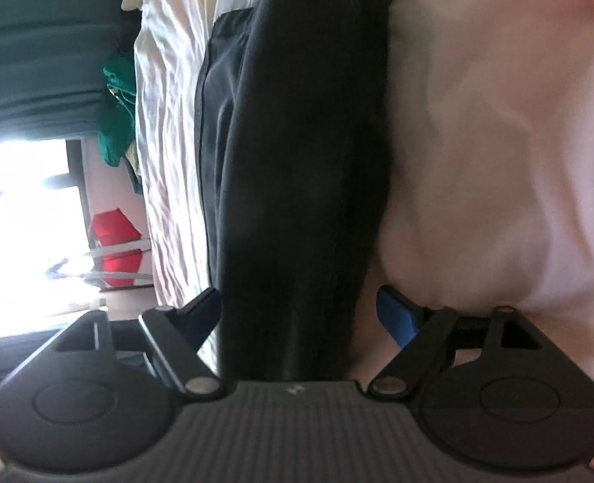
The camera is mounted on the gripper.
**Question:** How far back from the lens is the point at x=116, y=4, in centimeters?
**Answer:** 113.8

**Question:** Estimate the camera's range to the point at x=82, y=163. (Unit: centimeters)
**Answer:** 152.7

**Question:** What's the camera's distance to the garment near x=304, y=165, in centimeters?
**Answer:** 11.3

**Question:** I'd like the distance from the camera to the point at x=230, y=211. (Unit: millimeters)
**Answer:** 127

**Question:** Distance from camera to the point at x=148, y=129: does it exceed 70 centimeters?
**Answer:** nope

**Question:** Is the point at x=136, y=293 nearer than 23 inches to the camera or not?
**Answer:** nope

